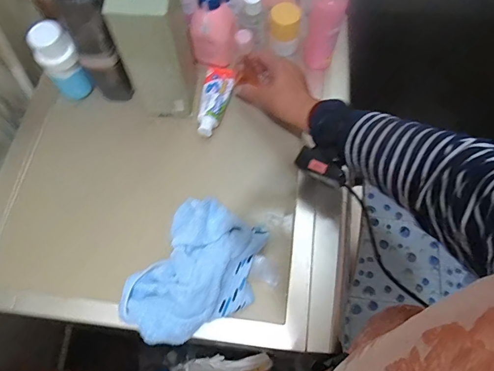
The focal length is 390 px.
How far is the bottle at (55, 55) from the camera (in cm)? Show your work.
Endpoints: (40, 20), (78, 100)
True size ≈ 13.7 cm
Apparent size = sqrt((78 - 40)^2 + (100 - 20)^2) = 89 px
Distance = focal length * true size / apparent size = 390 * 13.7 / 89 = 60.0 cm
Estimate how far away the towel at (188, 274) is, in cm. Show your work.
Endpoints: (237, 217), (147, 343)
True size ≈ 20.3 cm
Apparent size = sqrt((237 - 147)^2 + (343 - 217)^2) = 155 px
Distance = focal length * true size / apparent size = 390 * 20.3 / 155 = 51.1 cm
